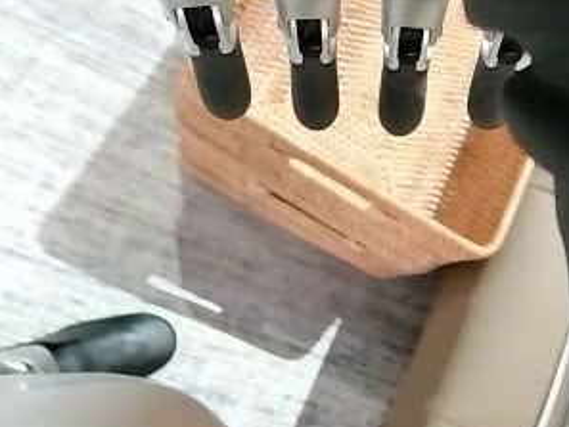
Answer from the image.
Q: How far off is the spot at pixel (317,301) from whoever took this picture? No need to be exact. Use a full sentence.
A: From where the picture was taken, the spot at pixel (317,301) is about 0.66 m away.
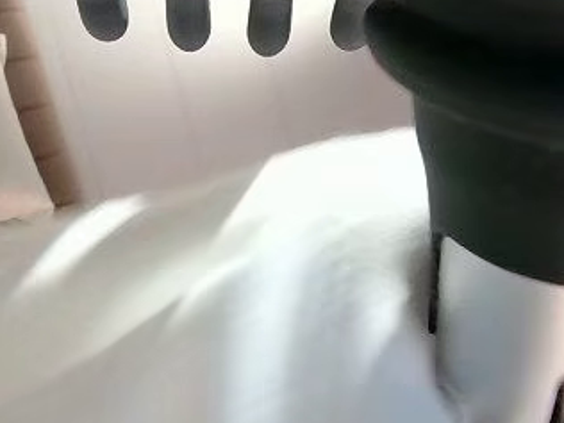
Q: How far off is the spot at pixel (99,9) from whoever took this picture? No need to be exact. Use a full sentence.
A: From where the picture was taken, the spot at pixel (99,9) is about 0.15 m away.
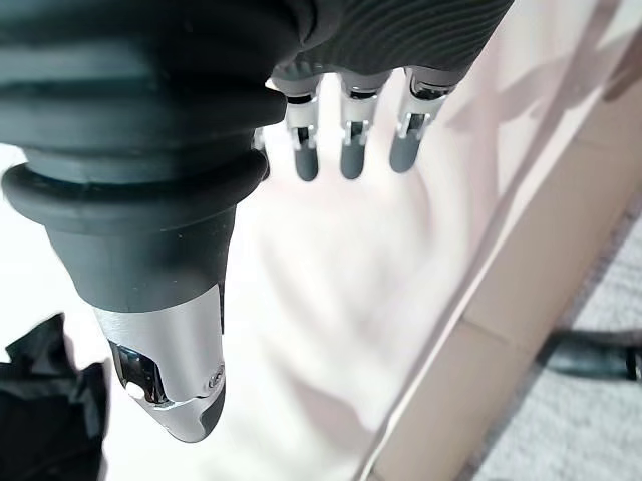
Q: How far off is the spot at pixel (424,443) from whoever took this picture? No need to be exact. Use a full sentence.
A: From where the picture was taken, the spot at pixel (424,443) is about 0.35 m away.
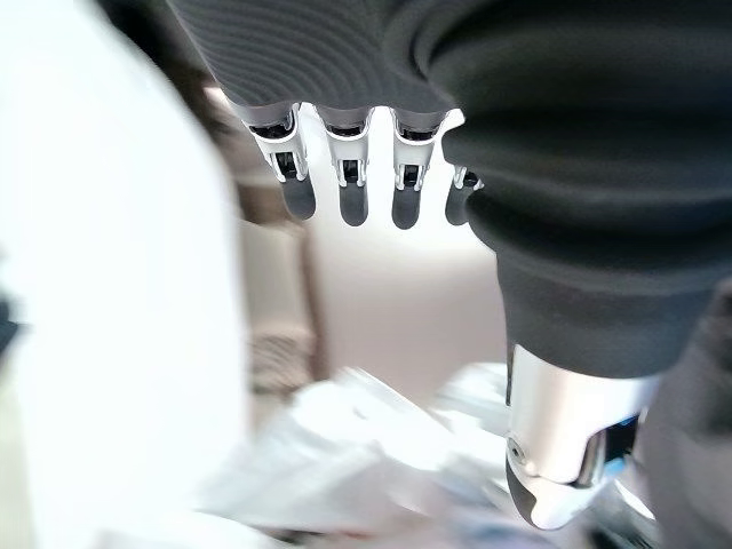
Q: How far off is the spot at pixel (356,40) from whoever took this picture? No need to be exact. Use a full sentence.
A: From where the picture was taken, the spot at pixel (356,40) is about 0.07 m away.
